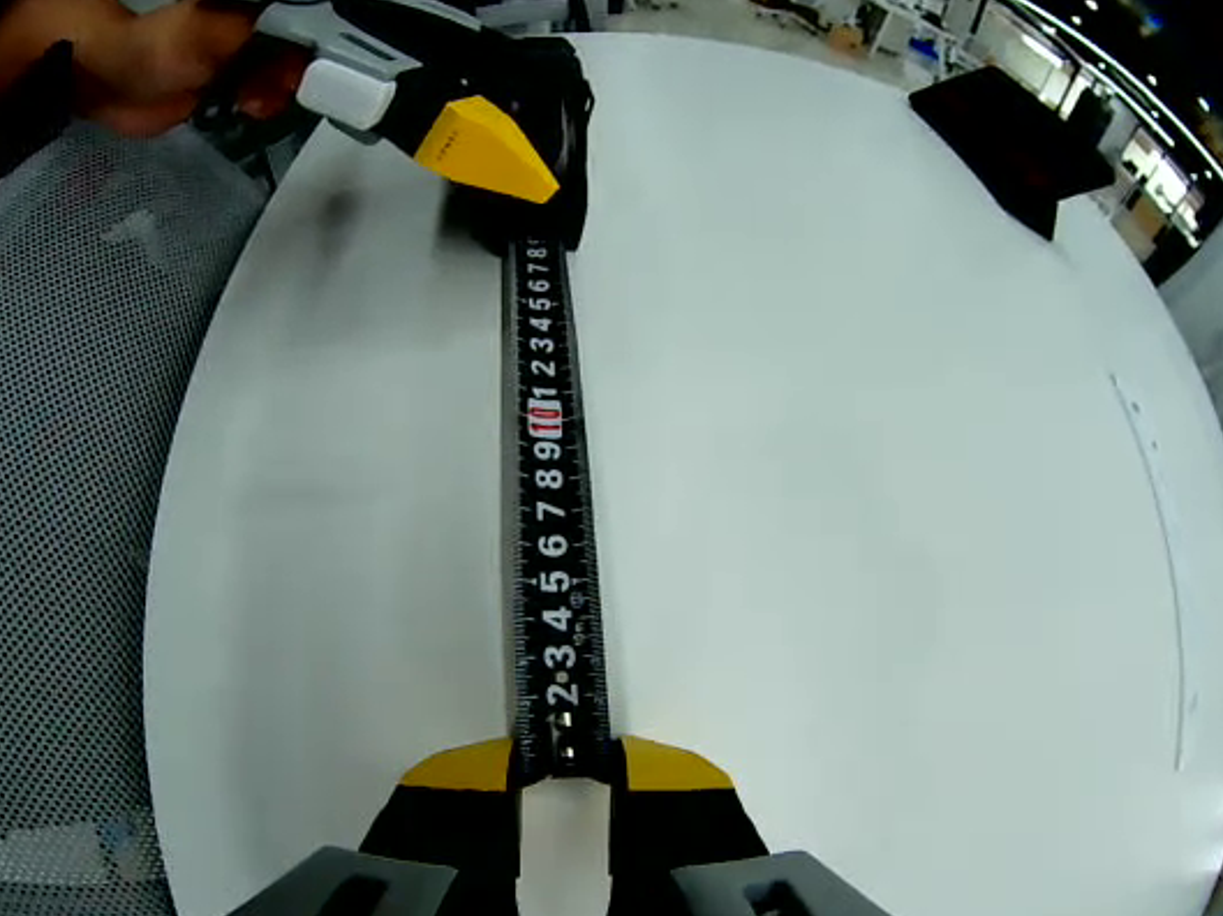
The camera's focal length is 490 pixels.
The real-world width of the tape measure is close to two centimetres.
Looking through the camera, the tape measure is about eleven centimetres away.
